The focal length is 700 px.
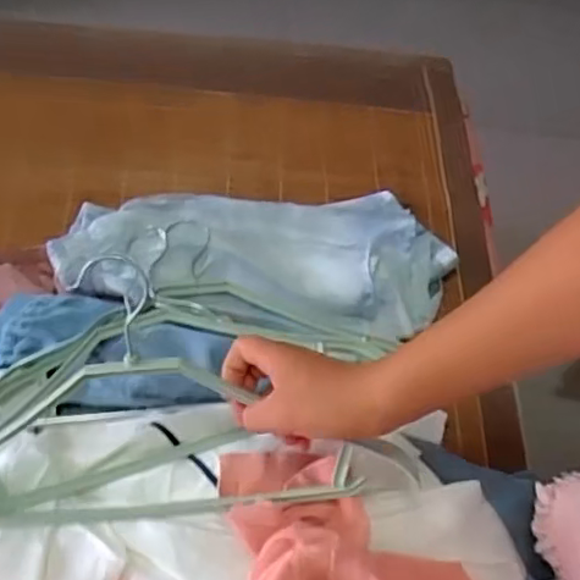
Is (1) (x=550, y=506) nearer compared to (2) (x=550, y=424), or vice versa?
(1) (x=550, y=506)

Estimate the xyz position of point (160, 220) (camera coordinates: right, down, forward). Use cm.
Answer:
(-13.5, -7.3, 71.6)

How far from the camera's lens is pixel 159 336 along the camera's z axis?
2.050ft

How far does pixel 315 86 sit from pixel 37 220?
1.437 feet

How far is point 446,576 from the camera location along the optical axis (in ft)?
1.855

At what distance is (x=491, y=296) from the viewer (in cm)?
41.4

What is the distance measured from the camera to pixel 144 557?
0.526 meters

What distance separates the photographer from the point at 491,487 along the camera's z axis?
2.213 feet

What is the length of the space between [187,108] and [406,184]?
29.0 centimetres

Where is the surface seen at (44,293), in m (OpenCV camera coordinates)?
(-0.239, 0.004, 0.664)

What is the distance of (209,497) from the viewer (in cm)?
55.6

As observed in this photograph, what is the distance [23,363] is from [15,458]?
9.0 cm

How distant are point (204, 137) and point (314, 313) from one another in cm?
26.6

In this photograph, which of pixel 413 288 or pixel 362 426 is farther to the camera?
pixel 413 288

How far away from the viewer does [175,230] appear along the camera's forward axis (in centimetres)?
70.5

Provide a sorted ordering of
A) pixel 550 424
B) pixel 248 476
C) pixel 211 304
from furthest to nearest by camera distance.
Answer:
1. pixel 550 424
2. pixel 211 304
3. pixel 248 476

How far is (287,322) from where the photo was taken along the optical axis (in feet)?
2.234

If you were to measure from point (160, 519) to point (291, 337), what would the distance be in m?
0.215

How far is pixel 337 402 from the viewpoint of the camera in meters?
0.446

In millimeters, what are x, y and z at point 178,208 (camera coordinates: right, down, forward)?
(-121, -89, 747)

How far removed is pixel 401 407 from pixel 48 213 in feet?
1.757

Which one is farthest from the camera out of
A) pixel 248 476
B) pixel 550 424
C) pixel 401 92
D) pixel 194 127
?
pixel 401 92

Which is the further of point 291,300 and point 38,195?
point 38,195
